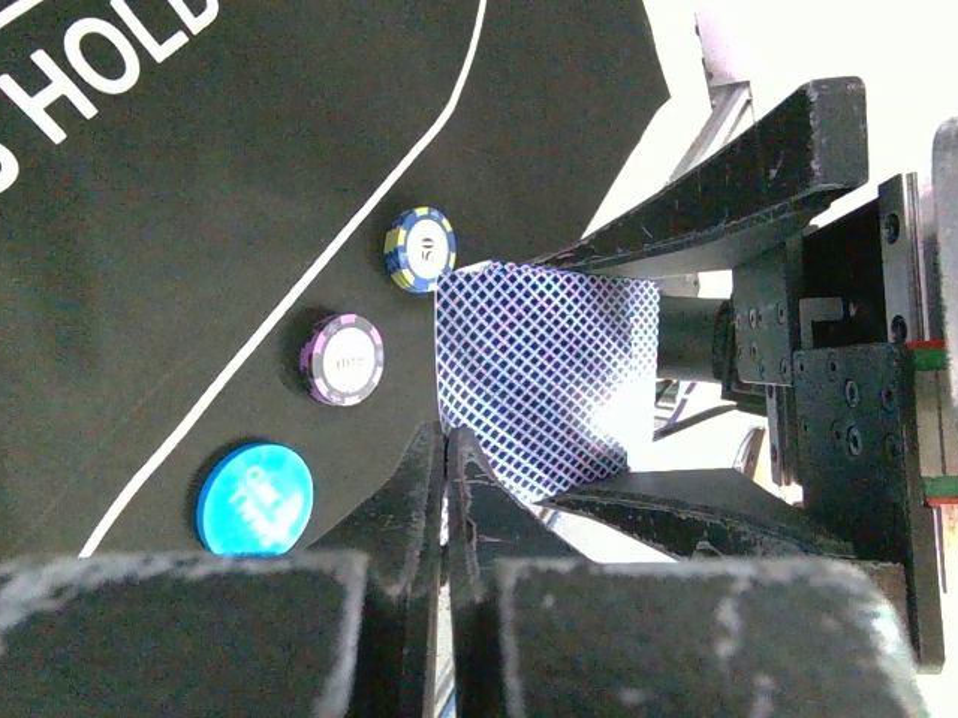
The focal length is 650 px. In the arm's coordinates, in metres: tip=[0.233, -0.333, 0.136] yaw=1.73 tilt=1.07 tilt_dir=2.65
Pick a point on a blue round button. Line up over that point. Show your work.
Blue round button: at (258, 486)
Spot straight below the gripper: (186, 384)
Offset right in the image ≈ 0.025 m
Offset up in the image ≈ -0.045 m
Image right, in the arm's axes = (cos(yaw), sin(yaw)) = (cos(1.73), sin(1.73)) = (-0.159, 0.987)
Image up, in the arm's axes = (-sin(yaw), cos(yaw)) = (-0.987, -0.159)
Move = offset right · image right + offset up · image up = 0.025 · (-0.159, 0.987) + (-0.045) · (-0.987, -0.159) = (0.040, 0.032) m
Target = tip + move = (0.233, -0.333) + (0.040, 0.032) = (0.273, -0.301) m
Length of the move = √(0.040² + 0.032²) = 0.051 m
Lined up already (within 0.02 m)? 0.051 ≥ 0.02, so no
